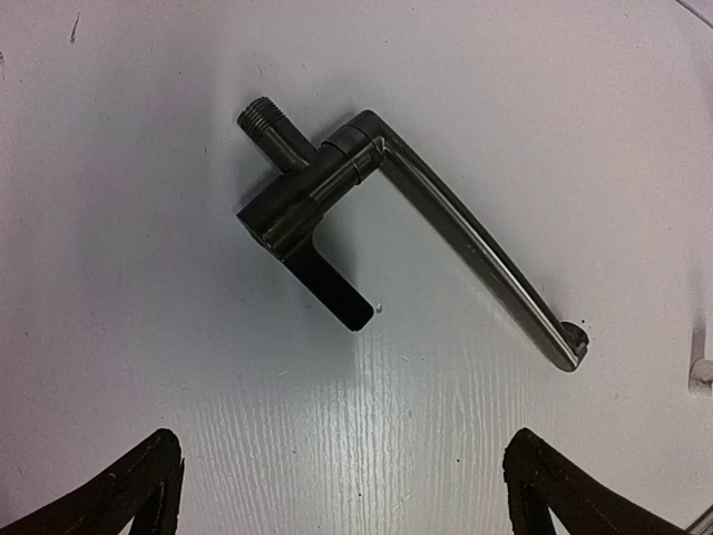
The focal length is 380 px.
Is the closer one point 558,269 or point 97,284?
point 97,284

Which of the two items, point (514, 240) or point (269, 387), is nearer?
point (269, 387)

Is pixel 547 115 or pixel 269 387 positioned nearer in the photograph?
pixel 269 387

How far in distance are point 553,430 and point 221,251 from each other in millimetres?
237

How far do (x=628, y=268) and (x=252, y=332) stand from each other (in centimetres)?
26.7

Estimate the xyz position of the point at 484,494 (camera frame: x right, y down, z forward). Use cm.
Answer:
(8.9, 15.0, 20.3)

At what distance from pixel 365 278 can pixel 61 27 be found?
10.25 inches

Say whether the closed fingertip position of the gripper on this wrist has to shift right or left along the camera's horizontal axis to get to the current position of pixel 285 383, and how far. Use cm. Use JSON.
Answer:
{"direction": "left", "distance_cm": 3.1}

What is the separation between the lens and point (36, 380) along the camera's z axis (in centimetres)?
15.9

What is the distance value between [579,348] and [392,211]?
13.8 cm

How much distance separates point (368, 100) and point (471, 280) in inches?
4.62

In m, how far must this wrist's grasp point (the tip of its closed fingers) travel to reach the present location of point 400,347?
0.11

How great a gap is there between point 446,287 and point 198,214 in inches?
5.39

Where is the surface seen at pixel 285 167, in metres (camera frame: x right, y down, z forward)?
(-0.028, -0.043, 0.172)

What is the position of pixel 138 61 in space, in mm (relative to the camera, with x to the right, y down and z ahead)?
(-122, -117, 179)

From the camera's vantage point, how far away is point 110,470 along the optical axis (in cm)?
6.6

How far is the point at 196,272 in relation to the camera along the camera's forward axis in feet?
0.59

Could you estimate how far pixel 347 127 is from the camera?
0.582ft

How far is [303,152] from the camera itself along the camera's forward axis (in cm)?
17.1

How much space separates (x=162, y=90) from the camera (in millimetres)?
182

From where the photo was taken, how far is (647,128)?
0.25 m

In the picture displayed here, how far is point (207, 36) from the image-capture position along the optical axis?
188 millimetres

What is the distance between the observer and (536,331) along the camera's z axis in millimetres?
199

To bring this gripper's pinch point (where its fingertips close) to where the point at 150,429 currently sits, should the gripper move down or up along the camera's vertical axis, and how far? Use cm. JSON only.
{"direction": "down", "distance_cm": 3.8}

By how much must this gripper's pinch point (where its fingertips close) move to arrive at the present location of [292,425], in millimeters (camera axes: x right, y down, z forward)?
(-29, 34, 91)
